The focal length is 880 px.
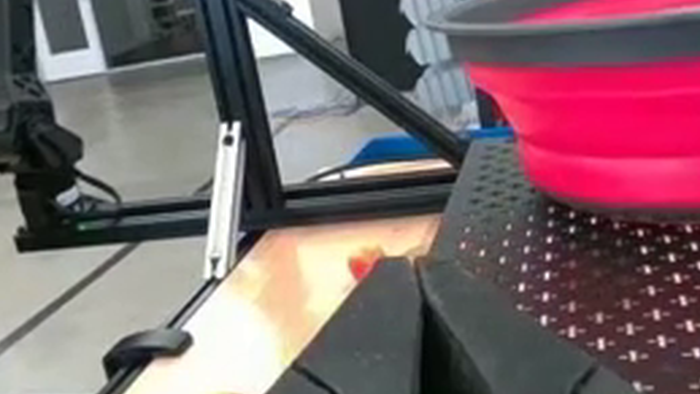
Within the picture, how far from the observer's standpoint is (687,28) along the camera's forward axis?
10.38 inches

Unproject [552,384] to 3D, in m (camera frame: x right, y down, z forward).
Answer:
(0.016, 0.015, 0.068)

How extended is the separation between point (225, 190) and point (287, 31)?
0.700ft

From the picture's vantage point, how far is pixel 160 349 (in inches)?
30.48

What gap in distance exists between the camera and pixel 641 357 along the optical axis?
0.251 meters

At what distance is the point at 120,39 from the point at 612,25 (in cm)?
564.7

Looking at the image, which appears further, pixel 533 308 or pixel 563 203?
pixel 563 203

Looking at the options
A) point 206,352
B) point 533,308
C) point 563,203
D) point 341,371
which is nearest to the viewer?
point 341,371

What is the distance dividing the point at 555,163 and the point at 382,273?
0.886ft

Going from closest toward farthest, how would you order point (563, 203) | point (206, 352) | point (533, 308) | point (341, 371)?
point (341, 371), point (533, 308), point (563, 203), point (206, 352)

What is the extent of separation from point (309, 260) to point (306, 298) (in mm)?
112

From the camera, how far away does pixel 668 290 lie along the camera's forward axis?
11.29 inches

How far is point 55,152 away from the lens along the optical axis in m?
1.153

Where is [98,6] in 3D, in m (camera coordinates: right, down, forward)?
(-1.689, -1.285, 5.546)

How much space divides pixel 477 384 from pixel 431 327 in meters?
0.013

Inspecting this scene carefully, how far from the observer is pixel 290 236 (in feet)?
3.437

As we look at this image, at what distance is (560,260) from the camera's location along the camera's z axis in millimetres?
326

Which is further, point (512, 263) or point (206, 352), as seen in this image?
point (206, 352)

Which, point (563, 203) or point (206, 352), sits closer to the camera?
point (563, 203)

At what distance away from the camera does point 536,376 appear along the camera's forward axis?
2.74 inches

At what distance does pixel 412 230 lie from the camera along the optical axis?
0.974 m

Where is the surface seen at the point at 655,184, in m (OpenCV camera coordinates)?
(0.116, -0.005, 0.318)
